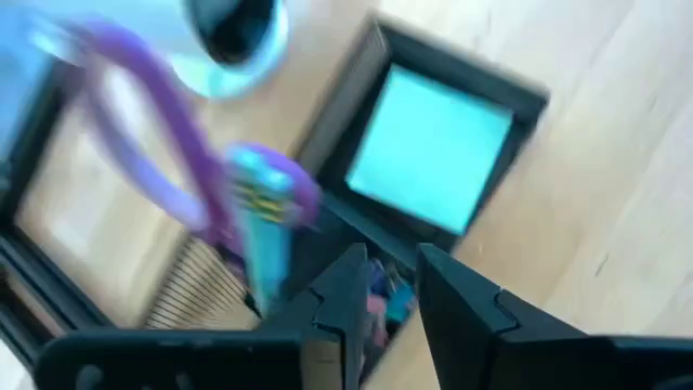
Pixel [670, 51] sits 18.6 centimetres from the camera.
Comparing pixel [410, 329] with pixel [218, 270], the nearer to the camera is pixel [410, 329].
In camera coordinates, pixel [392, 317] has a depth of 20.1 centimetres.
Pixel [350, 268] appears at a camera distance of 8.4 centimetres.
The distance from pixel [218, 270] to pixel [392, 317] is 14.1 centimetres.
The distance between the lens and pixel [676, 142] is 18.4 centimetres.
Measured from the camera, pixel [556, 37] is 20.3 centimetres away.
